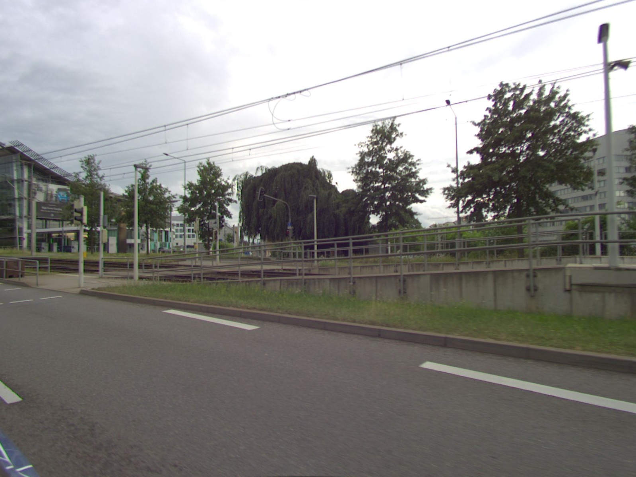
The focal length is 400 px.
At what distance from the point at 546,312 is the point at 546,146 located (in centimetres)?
2282

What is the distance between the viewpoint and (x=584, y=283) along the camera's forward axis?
670 centimetres

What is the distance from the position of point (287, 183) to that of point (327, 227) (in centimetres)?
639

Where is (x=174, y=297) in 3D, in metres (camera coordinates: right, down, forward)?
(-3.55, 1.42, 9.68)

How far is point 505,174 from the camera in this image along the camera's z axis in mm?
26226

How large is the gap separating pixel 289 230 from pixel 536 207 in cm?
2052

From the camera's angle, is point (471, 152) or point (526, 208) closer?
point (471, 152)

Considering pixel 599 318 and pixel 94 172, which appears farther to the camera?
pixel 94 172

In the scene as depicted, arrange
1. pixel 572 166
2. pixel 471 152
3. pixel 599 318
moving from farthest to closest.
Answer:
pixel 471 152, pixel 572 166, pixel 599 318

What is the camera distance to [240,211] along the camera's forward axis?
134 ft

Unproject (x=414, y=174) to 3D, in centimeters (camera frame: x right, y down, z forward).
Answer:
(752, -484, 3102)

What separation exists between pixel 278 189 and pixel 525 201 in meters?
22.8

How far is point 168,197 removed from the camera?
47.4 metres

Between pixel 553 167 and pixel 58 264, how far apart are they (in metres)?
34.7

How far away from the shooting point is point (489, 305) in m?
7.46

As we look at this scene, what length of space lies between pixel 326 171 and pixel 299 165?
9.35ft

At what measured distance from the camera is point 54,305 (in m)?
9.64

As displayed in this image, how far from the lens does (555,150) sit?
26905 millimetres

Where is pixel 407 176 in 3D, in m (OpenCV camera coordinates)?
(7.06, -4.78, 31.48)

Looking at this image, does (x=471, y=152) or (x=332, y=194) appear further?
(x=332, y=194)

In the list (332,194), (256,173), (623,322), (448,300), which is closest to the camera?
(623,322)

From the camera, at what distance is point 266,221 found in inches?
1544

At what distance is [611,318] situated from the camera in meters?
6.22
